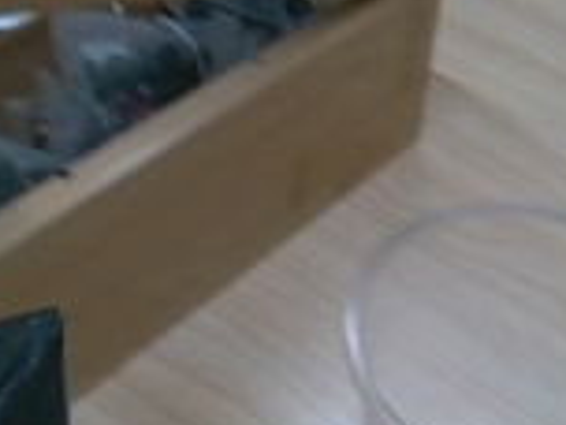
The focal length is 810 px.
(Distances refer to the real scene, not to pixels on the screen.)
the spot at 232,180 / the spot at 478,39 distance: 18.3 centimetres.
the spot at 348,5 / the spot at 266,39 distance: 3.1 centimetres.
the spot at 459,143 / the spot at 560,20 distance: 10.5 centimetres.
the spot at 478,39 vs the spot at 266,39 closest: The spot at 266,39.
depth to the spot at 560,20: 39.5 centimetres.
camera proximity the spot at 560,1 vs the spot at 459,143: The spot at 459,143.
